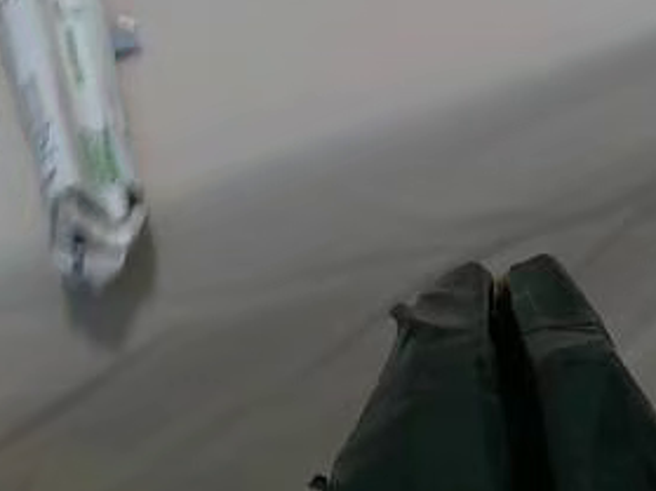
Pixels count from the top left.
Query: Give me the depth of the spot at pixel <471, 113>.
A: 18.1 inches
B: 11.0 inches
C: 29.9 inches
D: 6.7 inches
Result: B
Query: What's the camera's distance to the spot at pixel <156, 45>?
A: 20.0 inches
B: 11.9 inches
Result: B
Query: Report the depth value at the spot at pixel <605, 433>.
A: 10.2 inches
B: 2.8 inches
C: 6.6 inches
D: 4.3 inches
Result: B
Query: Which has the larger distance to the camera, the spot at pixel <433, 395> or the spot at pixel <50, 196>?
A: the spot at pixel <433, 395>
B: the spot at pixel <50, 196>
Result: B
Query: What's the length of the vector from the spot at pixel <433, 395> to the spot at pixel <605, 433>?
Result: 0.5 inches
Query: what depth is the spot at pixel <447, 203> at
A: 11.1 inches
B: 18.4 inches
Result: A
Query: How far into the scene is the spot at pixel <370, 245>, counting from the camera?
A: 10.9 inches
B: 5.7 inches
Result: A
